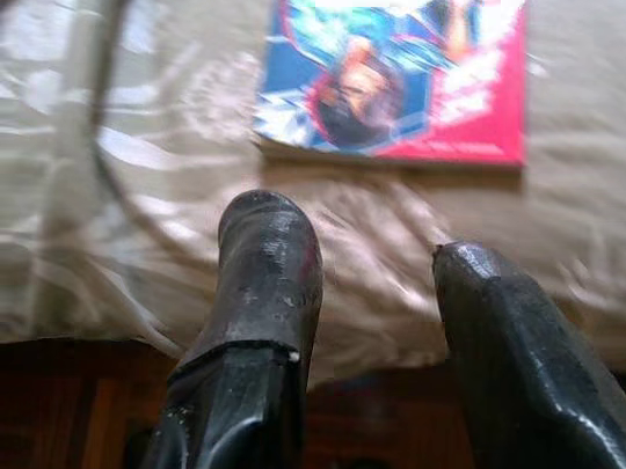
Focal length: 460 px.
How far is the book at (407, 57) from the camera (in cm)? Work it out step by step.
True span ≈ 15.5 cm
Opposite edges: (264, 55), (525, 59)
Apparent span = √((525 − 264)² + (59 − 55)²) = 261 px
Depth = focal length × true span ÷ apparent span = 460 × 15.5 ÷ 261 = 27.3 cm
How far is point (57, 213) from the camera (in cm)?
27.4
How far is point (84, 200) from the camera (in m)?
0.27
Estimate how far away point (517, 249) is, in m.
0.26
